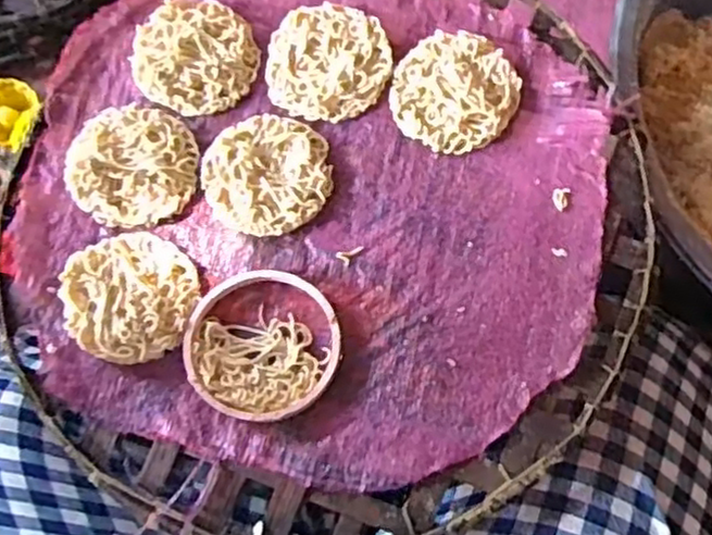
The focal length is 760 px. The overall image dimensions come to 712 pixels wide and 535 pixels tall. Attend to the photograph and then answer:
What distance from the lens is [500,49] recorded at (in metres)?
0.472

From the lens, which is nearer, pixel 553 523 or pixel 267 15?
pixel 553 523

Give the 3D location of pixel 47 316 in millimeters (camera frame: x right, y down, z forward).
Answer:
(-180, 29, 456)

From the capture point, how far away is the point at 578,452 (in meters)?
0.446

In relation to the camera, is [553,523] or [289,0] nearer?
[553,523]

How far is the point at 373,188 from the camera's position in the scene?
1.532 ft

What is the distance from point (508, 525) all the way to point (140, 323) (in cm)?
24.5

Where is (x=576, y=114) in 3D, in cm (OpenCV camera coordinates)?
(13.6, -9.4, 46.2)

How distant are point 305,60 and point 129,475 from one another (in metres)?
0.269

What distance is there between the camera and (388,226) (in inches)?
18.22

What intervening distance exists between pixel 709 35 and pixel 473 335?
0.341 metres

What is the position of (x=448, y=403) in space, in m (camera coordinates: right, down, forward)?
(0.053, 0.077, 0.428)

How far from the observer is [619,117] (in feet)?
1.526

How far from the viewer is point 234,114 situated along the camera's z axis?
48.4cm

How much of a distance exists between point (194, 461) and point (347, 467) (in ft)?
0.285

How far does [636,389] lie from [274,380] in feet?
0.739

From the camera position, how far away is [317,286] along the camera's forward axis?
454 mm

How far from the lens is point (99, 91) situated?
490mm

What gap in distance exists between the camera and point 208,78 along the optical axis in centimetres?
48.3

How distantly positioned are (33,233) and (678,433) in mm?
410
